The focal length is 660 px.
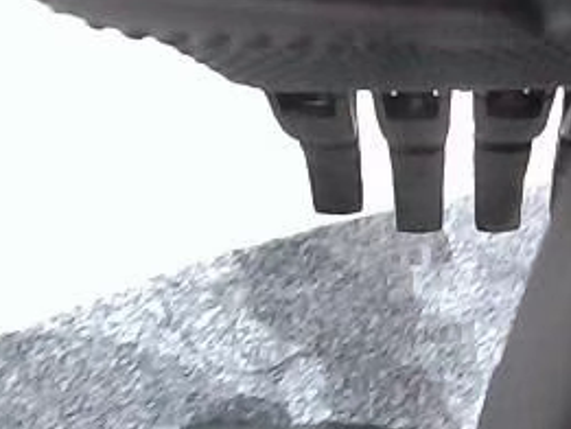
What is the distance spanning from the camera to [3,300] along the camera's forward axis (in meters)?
0.52

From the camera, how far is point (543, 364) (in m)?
0.06

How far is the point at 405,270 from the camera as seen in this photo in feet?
1.65

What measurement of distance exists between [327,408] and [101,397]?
0.15 meters

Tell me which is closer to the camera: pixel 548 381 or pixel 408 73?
pixel 548 381

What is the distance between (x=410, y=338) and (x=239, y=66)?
1.432ft

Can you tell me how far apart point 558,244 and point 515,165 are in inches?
4.26

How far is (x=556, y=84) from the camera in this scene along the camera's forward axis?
0.237ft

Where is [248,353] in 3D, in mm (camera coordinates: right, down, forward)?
(-25, 100, 499)

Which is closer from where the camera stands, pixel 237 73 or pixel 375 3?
pixel 375 3

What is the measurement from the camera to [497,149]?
15.8 centimetres

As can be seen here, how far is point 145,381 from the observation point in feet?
1.63

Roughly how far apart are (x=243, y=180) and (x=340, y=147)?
0.36 metres

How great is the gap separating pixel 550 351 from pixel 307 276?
0.45m

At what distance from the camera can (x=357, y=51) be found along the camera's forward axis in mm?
73

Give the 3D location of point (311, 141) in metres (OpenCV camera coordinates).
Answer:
(0.007, -0.017, 0.161)

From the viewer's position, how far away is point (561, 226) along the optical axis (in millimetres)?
61

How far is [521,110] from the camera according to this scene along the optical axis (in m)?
0.14

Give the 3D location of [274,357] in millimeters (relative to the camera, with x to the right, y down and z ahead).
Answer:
(-7, 104, 498)

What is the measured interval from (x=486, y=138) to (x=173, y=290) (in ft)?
1.26
